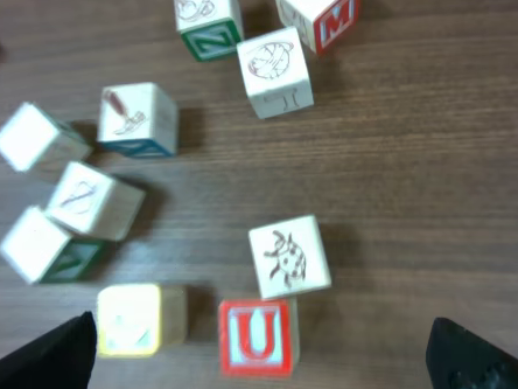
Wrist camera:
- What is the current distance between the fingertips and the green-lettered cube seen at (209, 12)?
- 17 cm
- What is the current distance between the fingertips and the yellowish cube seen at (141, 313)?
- 9 cm
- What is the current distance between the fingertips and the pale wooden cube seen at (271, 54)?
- 14 cm
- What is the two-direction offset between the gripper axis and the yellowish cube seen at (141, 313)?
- 5 cm left and 5 cm down
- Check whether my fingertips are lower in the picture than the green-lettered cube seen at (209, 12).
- yes
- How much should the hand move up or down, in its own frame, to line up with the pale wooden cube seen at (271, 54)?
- 6 cm up
